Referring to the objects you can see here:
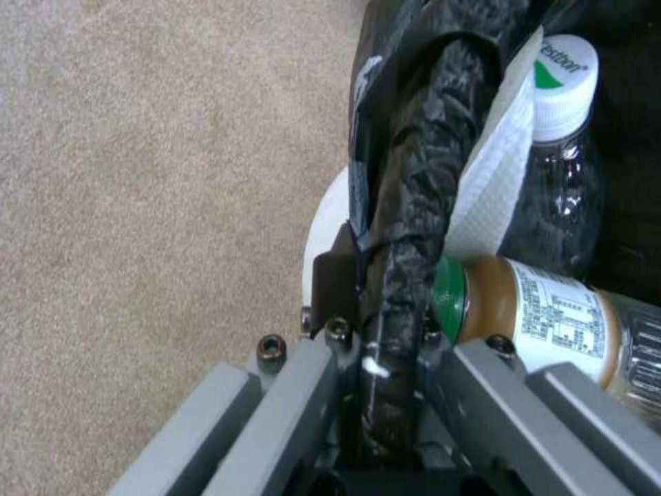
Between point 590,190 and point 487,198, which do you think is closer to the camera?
point 487,198

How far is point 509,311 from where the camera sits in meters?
0.145

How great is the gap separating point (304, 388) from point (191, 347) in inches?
14.60

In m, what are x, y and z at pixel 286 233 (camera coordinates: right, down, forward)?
(-0.065, -0.015, 0.495)

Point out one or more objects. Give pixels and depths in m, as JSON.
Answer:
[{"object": "white cap", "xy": [564, 83], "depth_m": 0.127}, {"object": "green cap", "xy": [452, 300], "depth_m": 0.149}]

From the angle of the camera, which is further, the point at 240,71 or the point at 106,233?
the point at 240,71

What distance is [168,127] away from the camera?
46.6cm

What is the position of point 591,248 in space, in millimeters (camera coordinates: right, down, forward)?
(134, 1, 171)

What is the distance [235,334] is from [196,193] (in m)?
0.153

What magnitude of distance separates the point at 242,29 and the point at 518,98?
21.86 inches

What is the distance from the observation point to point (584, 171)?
0.500 ft

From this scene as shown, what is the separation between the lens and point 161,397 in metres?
0.379

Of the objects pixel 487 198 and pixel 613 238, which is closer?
pixel 487 198

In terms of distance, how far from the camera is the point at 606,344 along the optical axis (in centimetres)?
14.7

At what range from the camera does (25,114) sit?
400 mm

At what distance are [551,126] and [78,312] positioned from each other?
44.5 cm

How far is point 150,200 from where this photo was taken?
43.1cm

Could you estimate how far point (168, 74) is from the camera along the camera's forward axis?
19.19 inches
